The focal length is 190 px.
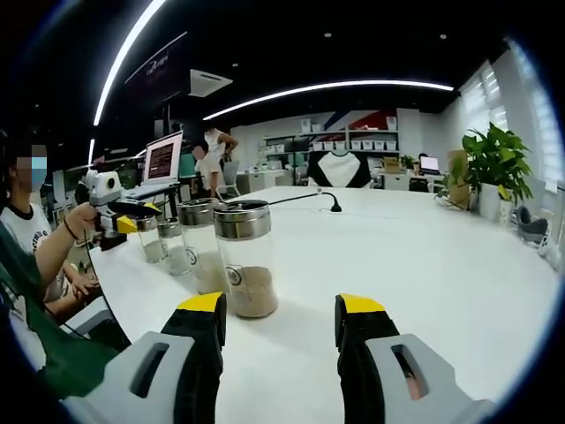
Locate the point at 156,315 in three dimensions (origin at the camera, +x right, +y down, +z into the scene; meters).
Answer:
(-0.152, 0.128, 0.166)

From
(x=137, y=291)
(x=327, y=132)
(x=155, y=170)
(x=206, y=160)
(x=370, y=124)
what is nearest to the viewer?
(x=137, y=291)

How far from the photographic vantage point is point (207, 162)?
6.920 ft

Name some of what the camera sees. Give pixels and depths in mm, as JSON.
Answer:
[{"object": "tall bottle", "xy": [244, 256], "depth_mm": 155}]

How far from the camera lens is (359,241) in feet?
1.17

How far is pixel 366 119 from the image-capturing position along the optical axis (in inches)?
165.62

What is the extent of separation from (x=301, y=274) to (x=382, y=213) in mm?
411

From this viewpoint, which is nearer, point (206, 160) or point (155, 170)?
point (155, 170)

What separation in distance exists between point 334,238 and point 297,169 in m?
3.96

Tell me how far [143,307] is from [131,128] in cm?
506.8

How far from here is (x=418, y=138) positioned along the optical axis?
358.7cm

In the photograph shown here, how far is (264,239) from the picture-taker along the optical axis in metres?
0.16

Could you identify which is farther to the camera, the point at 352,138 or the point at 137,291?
the point at 352,138

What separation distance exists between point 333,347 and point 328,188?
1038 mm

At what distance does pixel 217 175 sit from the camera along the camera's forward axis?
7.232 ft

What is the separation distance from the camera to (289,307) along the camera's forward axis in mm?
195

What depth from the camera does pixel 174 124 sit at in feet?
5.28

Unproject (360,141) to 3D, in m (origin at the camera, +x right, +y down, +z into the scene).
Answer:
(2.101, -1.846, 4.328)
